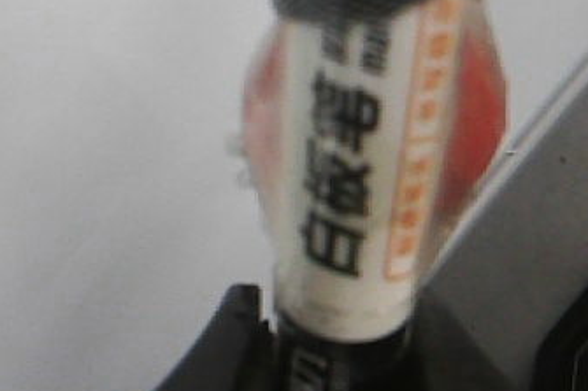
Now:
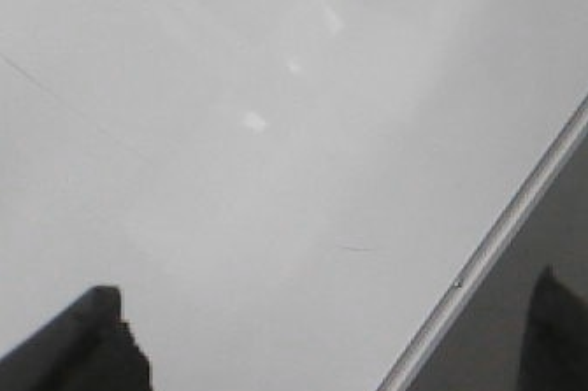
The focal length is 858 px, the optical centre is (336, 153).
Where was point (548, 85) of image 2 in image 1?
out of view
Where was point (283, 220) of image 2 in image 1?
hidden
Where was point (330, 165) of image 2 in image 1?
hidden
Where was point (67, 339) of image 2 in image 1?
on the gripper
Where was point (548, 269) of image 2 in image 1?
hidden
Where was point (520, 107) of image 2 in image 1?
out of view
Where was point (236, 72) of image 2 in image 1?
out of view
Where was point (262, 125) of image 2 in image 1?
out of view
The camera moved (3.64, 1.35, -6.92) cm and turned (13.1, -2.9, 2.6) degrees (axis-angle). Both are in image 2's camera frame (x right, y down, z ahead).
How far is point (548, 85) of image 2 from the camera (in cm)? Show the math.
In image 1: out of view, so can't triangulate
Estimated depth ≈ 43.5 cm
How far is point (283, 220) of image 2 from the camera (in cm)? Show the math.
In image 1: hidden, so can't triangulate
Estimated depth ≈ 35.5 cm
